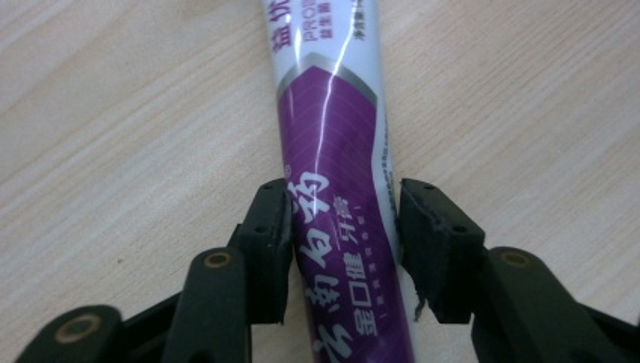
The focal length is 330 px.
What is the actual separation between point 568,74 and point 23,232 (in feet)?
0.663

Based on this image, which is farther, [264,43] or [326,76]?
[264,43]

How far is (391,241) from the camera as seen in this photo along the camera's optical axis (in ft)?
0.279

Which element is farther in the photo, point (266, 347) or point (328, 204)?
point (266, 347)

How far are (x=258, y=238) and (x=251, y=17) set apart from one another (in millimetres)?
89

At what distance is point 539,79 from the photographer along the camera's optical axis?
12.1 cm

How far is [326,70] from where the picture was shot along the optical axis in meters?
0.085

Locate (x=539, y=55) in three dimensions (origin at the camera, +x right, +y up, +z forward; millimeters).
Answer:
(82, 47, 122)

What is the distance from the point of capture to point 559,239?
116 mm

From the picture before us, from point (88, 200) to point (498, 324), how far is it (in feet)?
0.414

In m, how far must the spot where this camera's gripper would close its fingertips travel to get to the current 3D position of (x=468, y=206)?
0.043

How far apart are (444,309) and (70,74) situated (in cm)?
14.1

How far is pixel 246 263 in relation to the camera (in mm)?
69

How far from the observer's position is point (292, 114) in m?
0.087

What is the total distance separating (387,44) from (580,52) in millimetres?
73

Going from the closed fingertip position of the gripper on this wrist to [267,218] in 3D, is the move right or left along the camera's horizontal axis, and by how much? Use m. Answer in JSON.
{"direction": "left", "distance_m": 0.022}

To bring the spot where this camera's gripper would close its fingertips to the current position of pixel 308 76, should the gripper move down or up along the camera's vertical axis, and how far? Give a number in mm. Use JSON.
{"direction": "up", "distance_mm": 35}

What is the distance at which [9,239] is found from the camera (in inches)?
4.34

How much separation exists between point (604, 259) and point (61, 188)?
7.58 inches

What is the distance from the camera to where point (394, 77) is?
4.70 inches

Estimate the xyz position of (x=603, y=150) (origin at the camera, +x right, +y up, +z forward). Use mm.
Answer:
(104, 11, 119)

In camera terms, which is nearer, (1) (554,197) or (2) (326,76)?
(2) (326,76)

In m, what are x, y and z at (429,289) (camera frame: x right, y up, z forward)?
(0.026, -0.025, 0.076)

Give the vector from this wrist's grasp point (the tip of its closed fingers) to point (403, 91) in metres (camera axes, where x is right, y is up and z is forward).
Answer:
(0.021, 0.040, 0.005)

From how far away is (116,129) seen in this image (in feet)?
0.376
